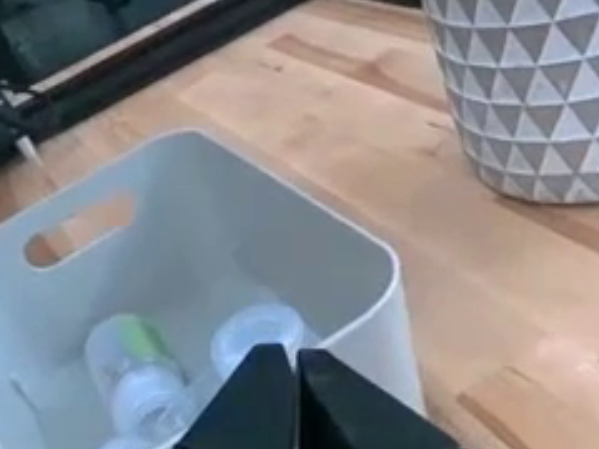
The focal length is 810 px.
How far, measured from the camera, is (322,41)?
27.30 inches

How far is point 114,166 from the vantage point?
1.258ft

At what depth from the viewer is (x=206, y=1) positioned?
88.5 centimetres

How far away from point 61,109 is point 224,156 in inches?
16.30

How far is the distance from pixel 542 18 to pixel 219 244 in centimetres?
18.0

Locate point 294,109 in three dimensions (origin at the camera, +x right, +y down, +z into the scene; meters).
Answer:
(-0.005, -0.083, 0.594)

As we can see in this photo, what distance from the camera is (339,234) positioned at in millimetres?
284

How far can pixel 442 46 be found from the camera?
1.262 ft

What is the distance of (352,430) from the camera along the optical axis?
79 mm

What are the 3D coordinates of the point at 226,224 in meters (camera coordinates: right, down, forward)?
(-0.036, 0.000, 0.395)

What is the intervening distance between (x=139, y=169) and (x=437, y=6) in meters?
0.156

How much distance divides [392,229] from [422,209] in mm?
20

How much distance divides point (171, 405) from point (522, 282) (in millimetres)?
157

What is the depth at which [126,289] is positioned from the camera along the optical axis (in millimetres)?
401

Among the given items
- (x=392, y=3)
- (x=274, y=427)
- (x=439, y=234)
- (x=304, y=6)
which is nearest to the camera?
(x=274, y=427)

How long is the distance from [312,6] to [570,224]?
1.532ft

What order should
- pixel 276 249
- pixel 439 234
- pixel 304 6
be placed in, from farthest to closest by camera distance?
pixel 304 6 → pixel 439 234 → pixel 276 249

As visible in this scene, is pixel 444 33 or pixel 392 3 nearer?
pixel 444 33

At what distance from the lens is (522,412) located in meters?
0.297

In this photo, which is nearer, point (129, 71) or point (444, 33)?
point (444, 33)

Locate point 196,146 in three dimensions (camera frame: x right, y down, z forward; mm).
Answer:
(-49, -36, 382)

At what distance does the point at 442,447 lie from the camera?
3.00 inches

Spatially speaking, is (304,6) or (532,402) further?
(304,6)
